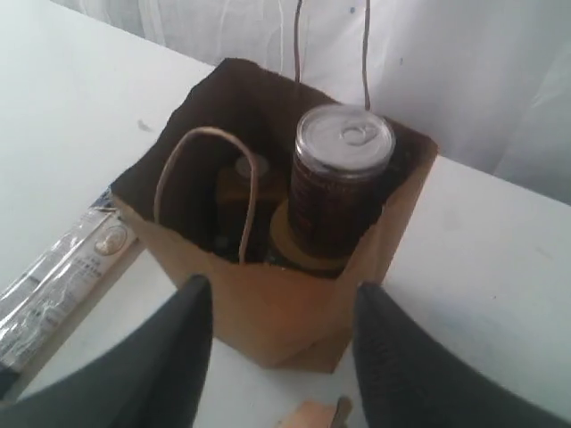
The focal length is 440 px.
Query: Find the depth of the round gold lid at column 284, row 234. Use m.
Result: The round gold lid at column 284, row 234 sits about 0.405 meters away.
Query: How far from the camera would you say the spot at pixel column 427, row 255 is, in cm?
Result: It's about 57.8 centimeters away.
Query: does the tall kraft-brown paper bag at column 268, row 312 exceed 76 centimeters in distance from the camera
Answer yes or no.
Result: No.
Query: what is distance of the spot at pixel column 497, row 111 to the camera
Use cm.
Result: The depth is 69.1 centimeters.
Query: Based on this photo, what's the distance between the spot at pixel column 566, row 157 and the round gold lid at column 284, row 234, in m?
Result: Best guess: 0.521 meters.
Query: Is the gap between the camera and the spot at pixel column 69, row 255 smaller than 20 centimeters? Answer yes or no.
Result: No.
